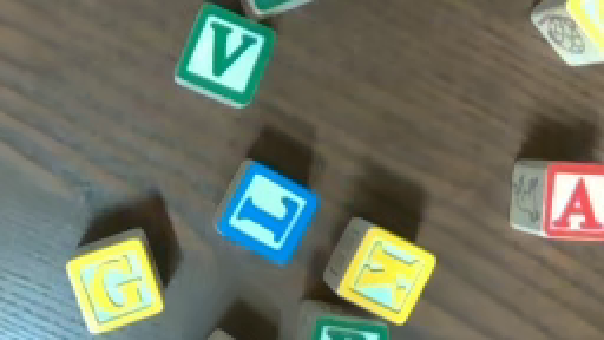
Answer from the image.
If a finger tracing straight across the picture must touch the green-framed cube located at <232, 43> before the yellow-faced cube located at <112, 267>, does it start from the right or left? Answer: Right.
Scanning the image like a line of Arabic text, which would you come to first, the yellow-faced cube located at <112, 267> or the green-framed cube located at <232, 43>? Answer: The green-framed cube.
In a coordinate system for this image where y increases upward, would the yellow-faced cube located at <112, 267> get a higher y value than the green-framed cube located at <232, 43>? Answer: No.
